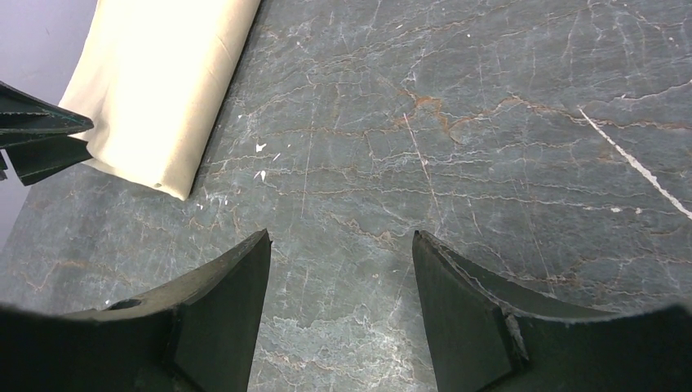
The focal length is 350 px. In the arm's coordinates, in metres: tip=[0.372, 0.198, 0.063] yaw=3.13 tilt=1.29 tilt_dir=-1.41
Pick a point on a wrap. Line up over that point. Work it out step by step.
Wrap: pixel (155, 98)
Where the gripper would land: (392, 257)
Offset right in the picture ≈ -0.210 m
Offset up in the picture ≈ 0.160 m
Picture right, in the arm's axes = (cos(yaw), sin(yaw)) = (cos(3.13), sin(3.13)) = (-1.000, 0.012)
Picture up, in the arm's axes = (-sin(yaw), cos(yaw)) = (-0.012, -1.000)
Move = offset right · picture right + offset up · picture up = -0.210 · (-1.000, 0.012) + 0.160 · (-0.012, -1.000) = (0.208, -0.163) m
New position = tip + move = (0.372, 0.198) + (0.208, -0.163) = (0.580, 0.035) m
Distance to move = √(0.208² + (-0.163)²) = 0.264 m
Lined up before the move (within 0.02 m)? 0.264 ≥ 0.02, so no
